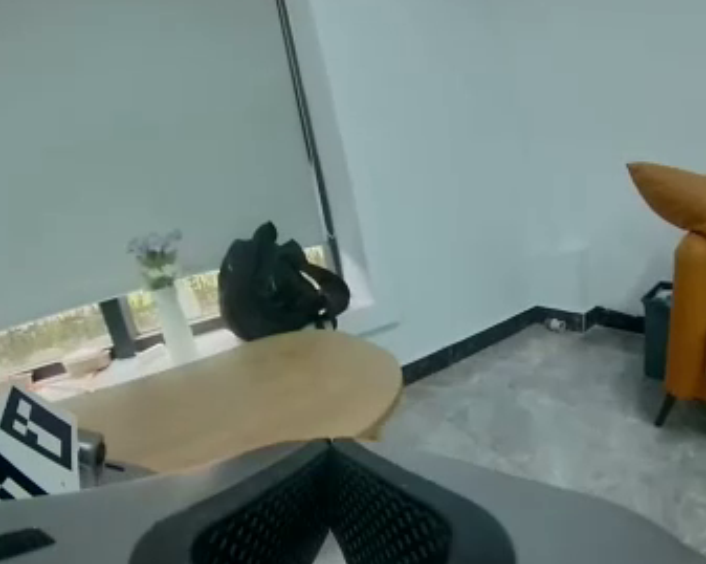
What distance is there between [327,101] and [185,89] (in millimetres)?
538

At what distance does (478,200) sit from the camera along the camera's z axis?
1295 millimetres

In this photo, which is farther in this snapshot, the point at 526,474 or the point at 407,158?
the point at 407,158

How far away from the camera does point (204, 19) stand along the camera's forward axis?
3.135 feet

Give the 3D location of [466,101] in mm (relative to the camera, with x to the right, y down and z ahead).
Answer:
(493, -774, 1222)

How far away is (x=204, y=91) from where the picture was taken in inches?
39.67

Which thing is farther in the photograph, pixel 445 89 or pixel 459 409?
pixel 445 89

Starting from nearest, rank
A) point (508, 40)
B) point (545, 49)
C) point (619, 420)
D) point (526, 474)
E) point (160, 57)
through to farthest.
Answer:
point (526, 474)
point (619, 420)
point (160, 57)
point (545, 49)
point (508, 40)

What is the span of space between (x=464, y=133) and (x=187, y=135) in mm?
1097

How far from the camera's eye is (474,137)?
1.26m

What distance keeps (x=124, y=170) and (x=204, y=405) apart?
0.93 metres

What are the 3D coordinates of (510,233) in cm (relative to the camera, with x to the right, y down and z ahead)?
(73.8, -22.5, 139.9)

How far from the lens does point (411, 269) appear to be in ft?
3.90

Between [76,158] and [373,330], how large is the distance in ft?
4.09

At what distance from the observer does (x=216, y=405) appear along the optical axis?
468 millimetres

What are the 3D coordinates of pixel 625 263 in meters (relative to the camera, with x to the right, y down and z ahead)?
(1.188, -0.082, 1.149)

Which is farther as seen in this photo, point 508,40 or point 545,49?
point 508,40

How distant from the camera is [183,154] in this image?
1.01 metres

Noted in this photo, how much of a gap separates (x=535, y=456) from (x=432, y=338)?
0.61 m

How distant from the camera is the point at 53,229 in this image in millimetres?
834

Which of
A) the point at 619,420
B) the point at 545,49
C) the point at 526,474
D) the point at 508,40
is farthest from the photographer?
the point at 508,40

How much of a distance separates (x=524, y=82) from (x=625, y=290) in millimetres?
1063

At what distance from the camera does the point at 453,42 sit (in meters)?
1.17
